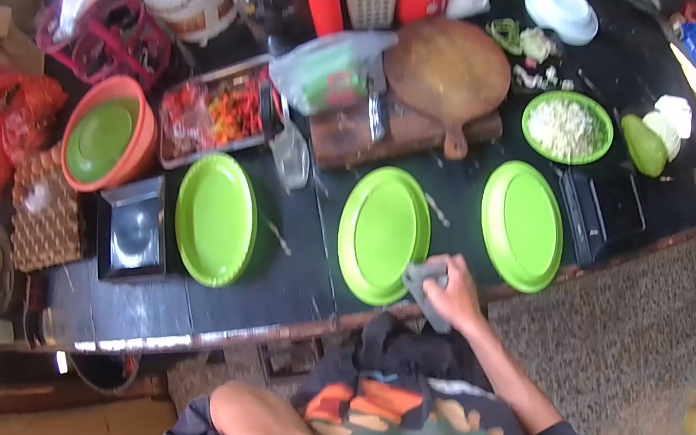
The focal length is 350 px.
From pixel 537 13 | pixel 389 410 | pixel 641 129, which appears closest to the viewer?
pixel 389 410

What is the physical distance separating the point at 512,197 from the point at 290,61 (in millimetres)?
467

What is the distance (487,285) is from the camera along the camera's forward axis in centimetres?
62.3

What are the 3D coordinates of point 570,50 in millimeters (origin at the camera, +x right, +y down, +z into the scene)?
(548, -426, 676)

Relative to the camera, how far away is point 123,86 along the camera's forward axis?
593 millimetres

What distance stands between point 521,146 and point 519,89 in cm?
13.9

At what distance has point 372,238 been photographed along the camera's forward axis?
614mm

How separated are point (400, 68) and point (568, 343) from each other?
1391 mm

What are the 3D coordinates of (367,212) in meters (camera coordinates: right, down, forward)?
(0.034, -0.009, 0.626)

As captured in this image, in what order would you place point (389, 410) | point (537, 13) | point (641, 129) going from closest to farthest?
point (389, 410) < point (641, 129) < point (537, 13)

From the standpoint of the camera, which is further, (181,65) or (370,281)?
(181,65)

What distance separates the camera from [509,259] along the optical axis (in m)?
0.582

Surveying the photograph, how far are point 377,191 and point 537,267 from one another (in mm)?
327

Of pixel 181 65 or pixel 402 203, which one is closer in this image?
pixel 402 203

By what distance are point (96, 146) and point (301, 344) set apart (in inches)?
40.81

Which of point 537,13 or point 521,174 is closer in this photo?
point 521,174

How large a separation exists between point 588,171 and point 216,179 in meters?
0.723

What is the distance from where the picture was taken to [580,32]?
660 millimetres

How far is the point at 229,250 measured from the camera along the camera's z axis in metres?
0.603

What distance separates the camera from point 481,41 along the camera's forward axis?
0.636m

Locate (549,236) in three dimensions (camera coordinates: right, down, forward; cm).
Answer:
(37.3, 3.2, 57.4)

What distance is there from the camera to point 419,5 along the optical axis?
0.643 metres

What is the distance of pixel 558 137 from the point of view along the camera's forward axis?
1.989 feet
